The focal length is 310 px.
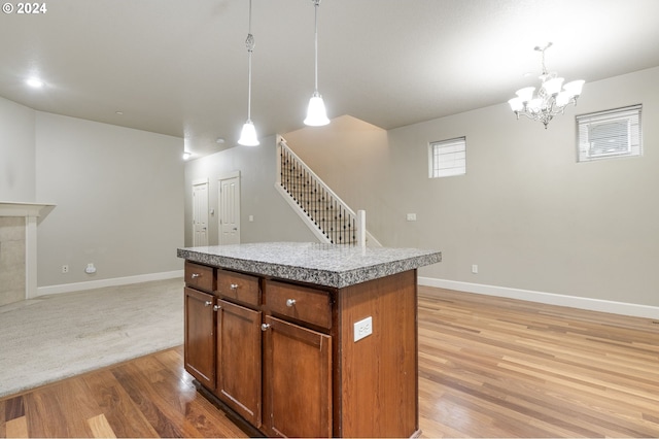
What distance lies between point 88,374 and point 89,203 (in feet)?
12.6

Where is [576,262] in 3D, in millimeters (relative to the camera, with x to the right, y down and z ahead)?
(3136, 543, 3914)

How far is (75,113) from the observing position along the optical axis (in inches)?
188

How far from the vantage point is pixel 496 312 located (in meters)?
3.72

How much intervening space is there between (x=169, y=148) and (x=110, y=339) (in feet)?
13.7

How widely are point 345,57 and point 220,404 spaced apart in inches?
124

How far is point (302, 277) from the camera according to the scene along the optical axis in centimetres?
126

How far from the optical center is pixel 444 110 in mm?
4672

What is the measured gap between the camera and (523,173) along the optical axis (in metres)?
4.27

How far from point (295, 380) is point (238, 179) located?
611 centimetres

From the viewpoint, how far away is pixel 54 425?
5.66 feet

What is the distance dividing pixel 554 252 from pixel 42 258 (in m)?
7.35

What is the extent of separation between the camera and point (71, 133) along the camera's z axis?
493 cm

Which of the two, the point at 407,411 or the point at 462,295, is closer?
the point at 407,411

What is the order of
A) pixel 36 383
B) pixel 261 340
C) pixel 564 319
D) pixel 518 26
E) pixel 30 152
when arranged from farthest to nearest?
pixel 30 152 → pixel 564 319 → pixel 518 26 → pixel 36 383 → pixel 261 340

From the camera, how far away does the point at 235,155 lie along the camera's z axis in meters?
7.06

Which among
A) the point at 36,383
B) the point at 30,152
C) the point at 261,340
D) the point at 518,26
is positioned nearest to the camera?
the point at 261,340

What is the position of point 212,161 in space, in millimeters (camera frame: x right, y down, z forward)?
(-2964, -1476, 7809)

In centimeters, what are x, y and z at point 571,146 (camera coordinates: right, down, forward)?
(308, -92, 391)

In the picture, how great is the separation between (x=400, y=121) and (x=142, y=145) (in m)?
4.70

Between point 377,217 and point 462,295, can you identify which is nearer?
point 462,295

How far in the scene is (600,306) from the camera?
3.75 meters

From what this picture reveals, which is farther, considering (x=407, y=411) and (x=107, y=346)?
(x=107, y=346)
